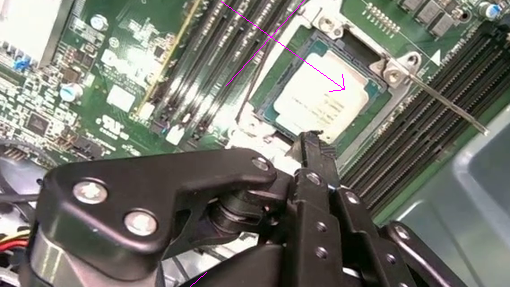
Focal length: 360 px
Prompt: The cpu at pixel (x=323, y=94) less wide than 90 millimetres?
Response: Yep.

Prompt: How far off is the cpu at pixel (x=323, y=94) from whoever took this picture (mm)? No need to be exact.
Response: 195 millimetres.

